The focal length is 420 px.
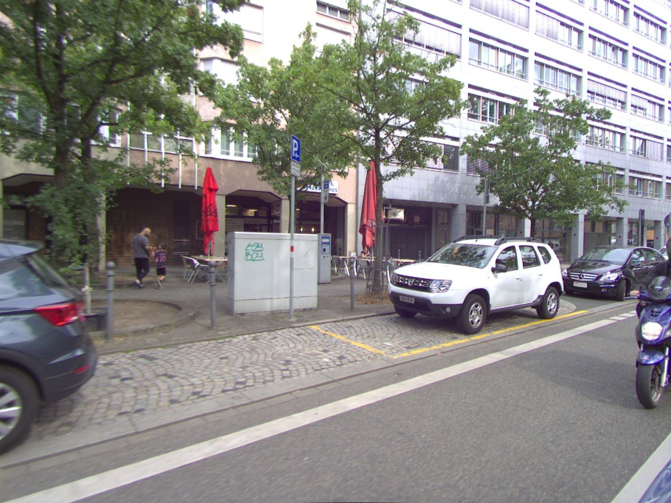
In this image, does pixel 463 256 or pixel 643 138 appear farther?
pixel 643 138

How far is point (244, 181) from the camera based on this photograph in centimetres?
1912

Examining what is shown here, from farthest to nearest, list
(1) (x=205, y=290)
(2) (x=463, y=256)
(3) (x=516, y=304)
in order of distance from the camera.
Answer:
(1) (x=205, y=290)
(2) (x=463, y=256)
(3) (x=516, y=304)

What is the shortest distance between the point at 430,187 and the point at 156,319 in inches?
742

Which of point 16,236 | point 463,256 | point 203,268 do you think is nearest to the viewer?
point 16,236

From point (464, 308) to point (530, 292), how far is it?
82.4 inches

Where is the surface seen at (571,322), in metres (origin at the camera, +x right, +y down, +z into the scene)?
(4.70, 1.36, 8.08)

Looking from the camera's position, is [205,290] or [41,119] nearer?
[41,119]

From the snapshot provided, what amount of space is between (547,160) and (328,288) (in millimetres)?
13076

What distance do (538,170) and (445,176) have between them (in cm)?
529

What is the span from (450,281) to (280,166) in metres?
10.8

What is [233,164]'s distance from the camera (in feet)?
61.9

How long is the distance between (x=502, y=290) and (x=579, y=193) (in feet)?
49.8

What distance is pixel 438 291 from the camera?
6919 millimetres

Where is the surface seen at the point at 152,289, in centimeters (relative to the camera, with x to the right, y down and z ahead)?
(-492, 96, 1145)

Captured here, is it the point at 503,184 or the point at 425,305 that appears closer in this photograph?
the point at 425,305

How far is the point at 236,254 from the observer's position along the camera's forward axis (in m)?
7.76

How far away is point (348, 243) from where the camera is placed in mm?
21596

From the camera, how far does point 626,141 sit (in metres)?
32.6

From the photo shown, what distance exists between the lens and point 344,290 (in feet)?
38.2

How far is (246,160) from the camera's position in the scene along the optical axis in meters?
19.1

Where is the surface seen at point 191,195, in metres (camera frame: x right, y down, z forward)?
(-6.95, -2.64, 20.49)

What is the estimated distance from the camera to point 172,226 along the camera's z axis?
66.3ft
